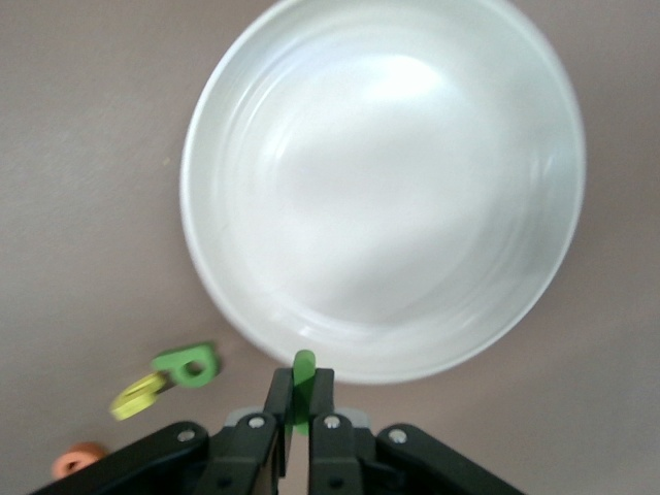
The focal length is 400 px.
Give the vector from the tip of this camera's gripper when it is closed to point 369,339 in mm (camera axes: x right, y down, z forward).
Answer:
(32, -8, 64)

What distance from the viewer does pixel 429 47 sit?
195mm

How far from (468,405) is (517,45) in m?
0.209

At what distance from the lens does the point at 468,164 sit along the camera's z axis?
21.5cm

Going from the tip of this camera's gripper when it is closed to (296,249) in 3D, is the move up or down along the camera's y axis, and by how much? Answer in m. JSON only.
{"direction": "up", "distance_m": 0.060}

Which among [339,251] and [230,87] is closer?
[230,87]

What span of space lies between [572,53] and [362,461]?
0.739 feet

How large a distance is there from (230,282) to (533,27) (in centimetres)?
20.4

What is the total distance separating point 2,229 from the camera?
0.205m

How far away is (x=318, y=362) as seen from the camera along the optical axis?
0.702ft

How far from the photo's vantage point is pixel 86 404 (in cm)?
23.3

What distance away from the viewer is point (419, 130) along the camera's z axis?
0.209m

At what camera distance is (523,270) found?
0.220 m

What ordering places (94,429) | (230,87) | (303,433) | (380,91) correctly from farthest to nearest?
(94,429)
(380,91)
(230,87)
(303,433)

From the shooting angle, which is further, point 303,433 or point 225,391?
point 225,391

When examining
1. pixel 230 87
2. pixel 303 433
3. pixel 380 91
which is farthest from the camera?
pixel 380 91

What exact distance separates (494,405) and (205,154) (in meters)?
0.232

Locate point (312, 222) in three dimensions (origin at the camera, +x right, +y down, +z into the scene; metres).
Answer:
(-0.011, -0.014, 0.215)

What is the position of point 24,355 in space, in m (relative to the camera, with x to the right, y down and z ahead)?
(-0.173, 0.060, 0.222)

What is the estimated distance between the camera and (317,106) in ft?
0.658

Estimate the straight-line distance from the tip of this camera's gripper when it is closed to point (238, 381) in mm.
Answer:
90

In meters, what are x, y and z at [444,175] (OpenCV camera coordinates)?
(0.061, -0.040, 0.216)

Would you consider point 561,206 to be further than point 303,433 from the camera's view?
Yes

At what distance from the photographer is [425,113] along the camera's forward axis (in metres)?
0.207

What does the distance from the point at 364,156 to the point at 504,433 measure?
20.5cm

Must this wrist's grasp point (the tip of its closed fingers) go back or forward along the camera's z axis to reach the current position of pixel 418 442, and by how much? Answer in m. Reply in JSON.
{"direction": "back", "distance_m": 0.057}

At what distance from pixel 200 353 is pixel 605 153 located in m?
0.256
